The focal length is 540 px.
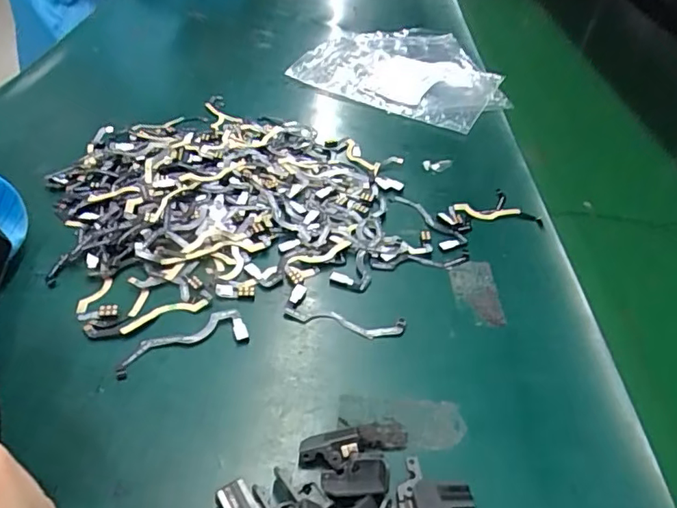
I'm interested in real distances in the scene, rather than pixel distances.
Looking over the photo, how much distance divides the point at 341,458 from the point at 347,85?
0.311 meters

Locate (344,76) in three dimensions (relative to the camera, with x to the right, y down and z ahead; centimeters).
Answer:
(0.5, -14.1, 43.0)

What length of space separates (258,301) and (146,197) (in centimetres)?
9.0

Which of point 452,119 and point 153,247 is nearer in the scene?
point 153,247

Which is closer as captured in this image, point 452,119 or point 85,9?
point 452,119

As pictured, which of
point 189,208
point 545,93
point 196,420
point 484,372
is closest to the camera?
point 196,420

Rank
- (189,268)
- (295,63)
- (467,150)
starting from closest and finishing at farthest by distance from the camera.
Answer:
(189,268)
(467,150)
(295,63)

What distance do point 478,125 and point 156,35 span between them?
0.588m

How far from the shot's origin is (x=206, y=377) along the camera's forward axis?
0.695ft

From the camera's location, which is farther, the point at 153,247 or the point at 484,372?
the point at 153,247

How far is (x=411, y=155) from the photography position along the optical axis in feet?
1.162

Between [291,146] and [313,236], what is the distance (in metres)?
0.089

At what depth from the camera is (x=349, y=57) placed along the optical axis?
1.531 feet

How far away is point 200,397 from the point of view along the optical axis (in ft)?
0.671

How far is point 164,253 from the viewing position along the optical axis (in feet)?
0.849

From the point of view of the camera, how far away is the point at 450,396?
21.5 cm

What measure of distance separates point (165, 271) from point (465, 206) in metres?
0.167

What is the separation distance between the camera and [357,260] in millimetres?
270

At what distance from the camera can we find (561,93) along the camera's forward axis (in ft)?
2.780

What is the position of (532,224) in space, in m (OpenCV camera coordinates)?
(0.110, -0.017, 0.308)

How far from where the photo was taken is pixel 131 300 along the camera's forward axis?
237 millimetres

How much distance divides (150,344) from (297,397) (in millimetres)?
65

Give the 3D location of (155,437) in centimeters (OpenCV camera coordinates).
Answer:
(-6.5, 6.5, 19.2)
